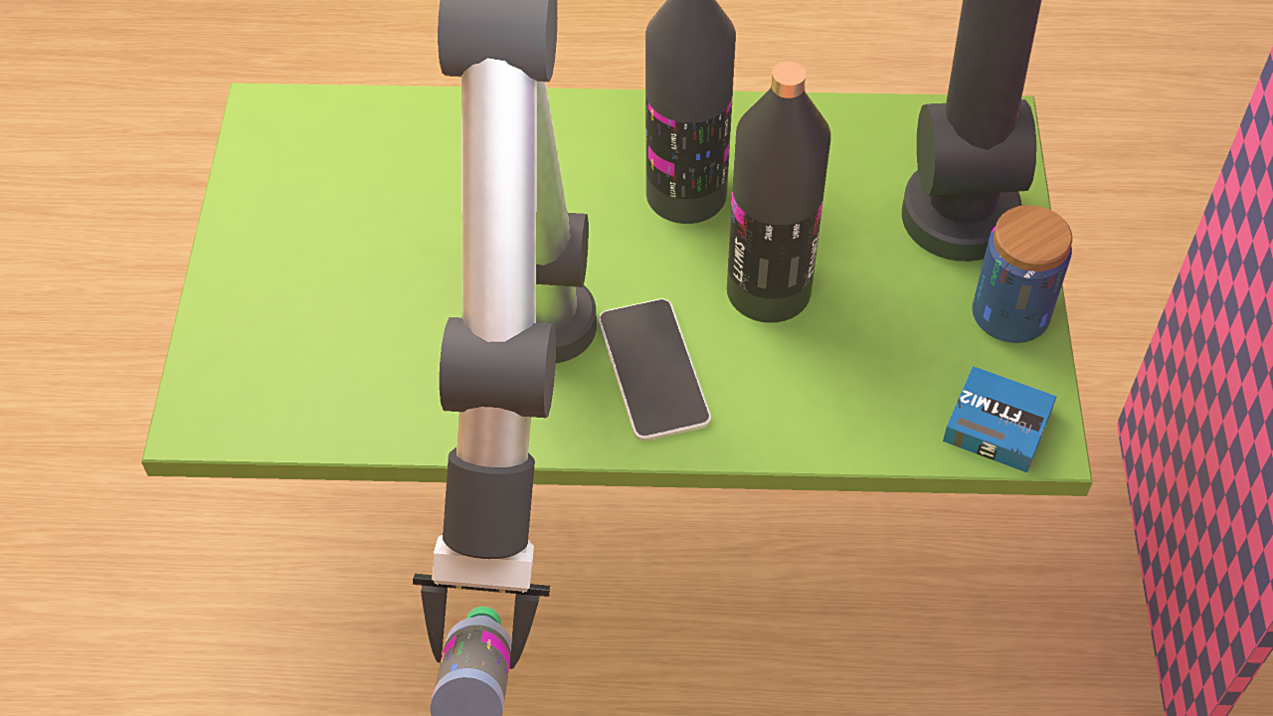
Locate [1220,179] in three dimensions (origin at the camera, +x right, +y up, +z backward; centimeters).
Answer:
(70.0, 21.4, -200.3)

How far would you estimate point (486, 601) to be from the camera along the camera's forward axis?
2.289m

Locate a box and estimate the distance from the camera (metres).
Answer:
(1000,419), 1.605 metres

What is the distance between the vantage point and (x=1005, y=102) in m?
1.611

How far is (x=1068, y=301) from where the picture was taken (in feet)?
8.471

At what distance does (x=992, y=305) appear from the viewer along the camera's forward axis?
1.657 metres

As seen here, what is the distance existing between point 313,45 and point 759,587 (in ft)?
4.237

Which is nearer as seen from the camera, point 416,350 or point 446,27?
point 446,27

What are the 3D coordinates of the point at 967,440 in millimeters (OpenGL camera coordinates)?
(317, -79, -1603)

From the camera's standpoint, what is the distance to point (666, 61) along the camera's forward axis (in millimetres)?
1601

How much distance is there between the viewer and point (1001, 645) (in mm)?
2245

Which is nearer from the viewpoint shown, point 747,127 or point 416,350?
point 747,127

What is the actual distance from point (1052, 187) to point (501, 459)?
1700mm

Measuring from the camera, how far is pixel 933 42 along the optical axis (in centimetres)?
291.5

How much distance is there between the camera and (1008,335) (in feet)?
5.499

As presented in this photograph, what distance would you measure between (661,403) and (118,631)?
3.321 ft

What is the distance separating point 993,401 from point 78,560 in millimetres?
1352

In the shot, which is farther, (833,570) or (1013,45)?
(833,570)
